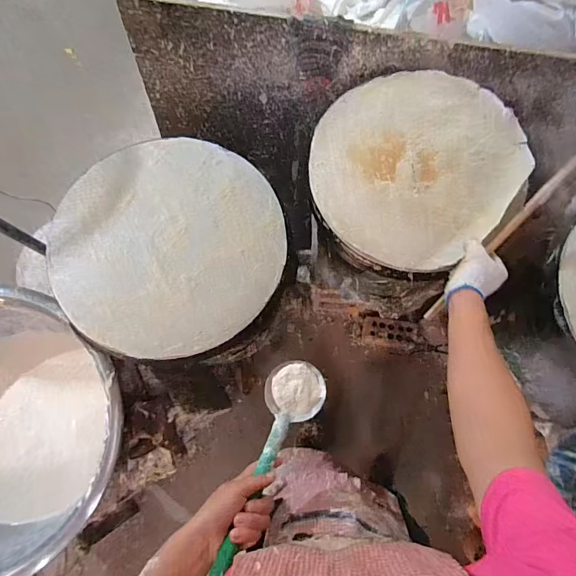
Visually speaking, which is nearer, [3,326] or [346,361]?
[3,326]

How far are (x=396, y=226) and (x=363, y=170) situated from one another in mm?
112

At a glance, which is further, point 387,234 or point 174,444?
point 174,444

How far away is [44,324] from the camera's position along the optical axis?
757mm

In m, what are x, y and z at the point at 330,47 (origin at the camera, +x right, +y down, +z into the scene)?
(0.077, -0.422, 0.668)

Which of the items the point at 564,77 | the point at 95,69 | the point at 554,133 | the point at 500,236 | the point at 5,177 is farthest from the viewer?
the point at 95,69

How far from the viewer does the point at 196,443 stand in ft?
3.999

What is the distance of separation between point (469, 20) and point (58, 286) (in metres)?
1.090

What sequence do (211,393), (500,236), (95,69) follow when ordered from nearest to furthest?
(500,236) < (211,393) < (95,69)

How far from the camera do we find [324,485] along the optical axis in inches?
22.69

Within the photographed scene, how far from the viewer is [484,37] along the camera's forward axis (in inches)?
35.37

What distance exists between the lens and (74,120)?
1.605 m

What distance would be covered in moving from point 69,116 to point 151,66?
3.662ft

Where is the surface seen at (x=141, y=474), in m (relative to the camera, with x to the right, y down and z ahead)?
(-0.271, 0.351, 0.713)

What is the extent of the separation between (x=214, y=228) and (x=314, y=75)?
0.370m

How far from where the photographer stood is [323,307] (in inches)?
51.88

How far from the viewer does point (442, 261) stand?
59.4cm

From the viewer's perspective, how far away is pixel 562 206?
94.1 cm

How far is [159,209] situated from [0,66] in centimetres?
141.4

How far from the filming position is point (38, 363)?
764 millimetres

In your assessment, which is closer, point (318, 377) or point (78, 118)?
point (318, 377)

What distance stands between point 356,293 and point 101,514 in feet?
2.161

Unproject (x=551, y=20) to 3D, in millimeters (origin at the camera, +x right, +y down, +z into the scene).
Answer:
(588, -595, 805)
